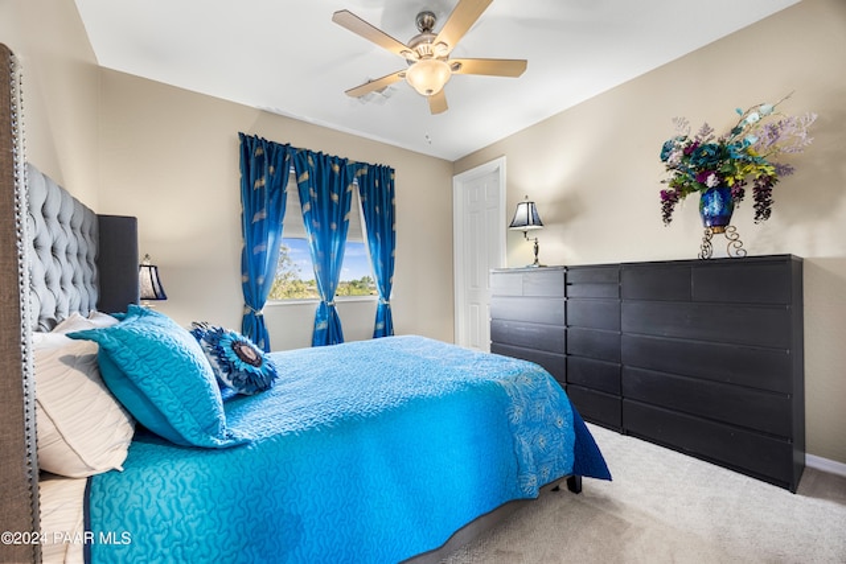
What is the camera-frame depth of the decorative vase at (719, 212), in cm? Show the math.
Opposite edges: (718, 186), (718, 233)
Physical size across the view ≈ 29.7 cm
Size in the image = 233 - 186 = 47 px
Focal length ≈ 340 px
Distance from the camera = focal length · physical size / size in the image = 340 · 29.7 / 47 = 214.9 cm
